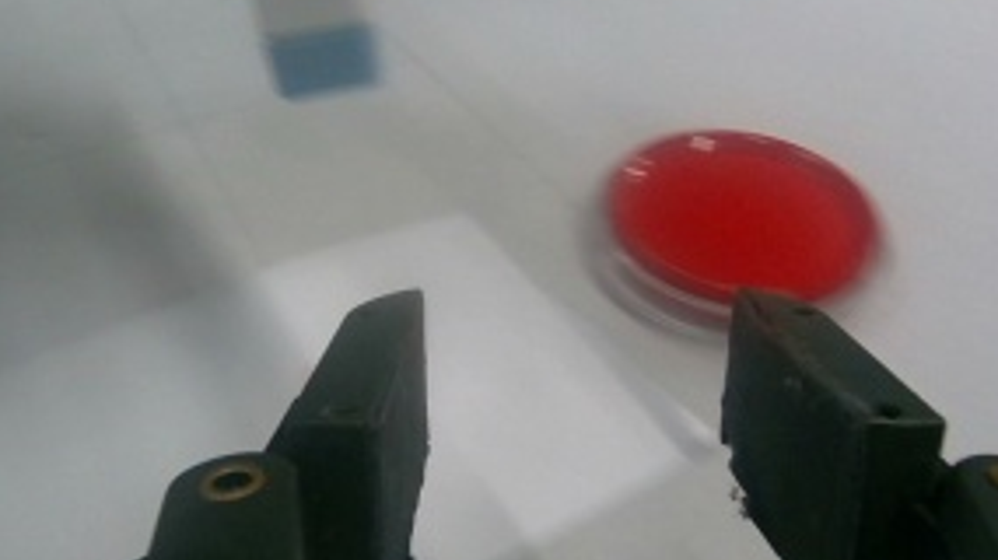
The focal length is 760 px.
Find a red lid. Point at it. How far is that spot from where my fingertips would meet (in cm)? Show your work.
Where the fingertips would meet: at (570, 351), depth: about 11.2 cm
Red lid: at (740, 211), depth: about 21.4 cm
Ahead = object depth - fingertip depth = 21.4 - 11.2 = 10.2 cm
Right of the fingertips: about 5.6 cm
Down from the fingertips: about -3.3 cm
Distance = sqrt(ahead^2 + right^2 + down^2) = sqrt(10.2^2 + 5.6^2 + (-3.3)^2) = 12.1 cm
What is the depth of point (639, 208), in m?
0.214
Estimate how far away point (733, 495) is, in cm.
16.5
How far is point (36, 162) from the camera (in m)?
0.250
